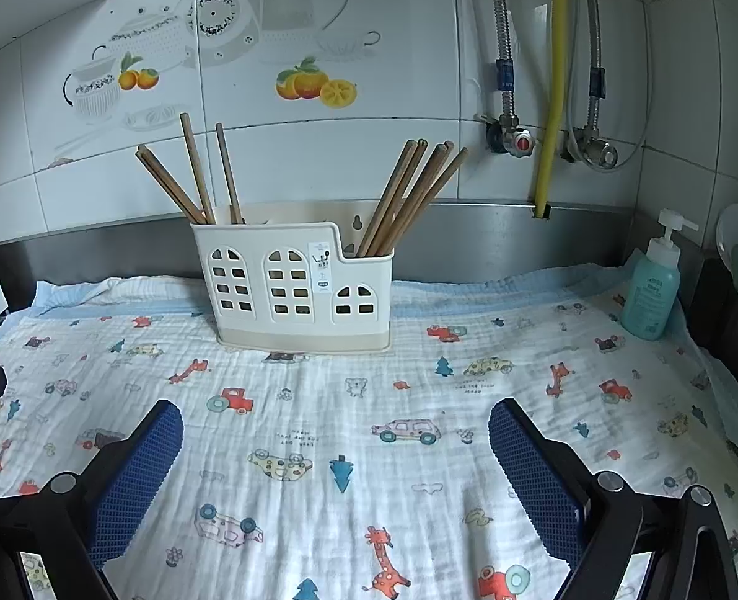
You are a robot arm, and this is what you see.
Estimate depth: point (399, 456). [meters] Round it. 0.28m
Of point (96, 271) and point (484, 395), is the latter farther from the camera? No
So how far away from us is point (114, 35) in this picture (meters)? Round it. 0.34m
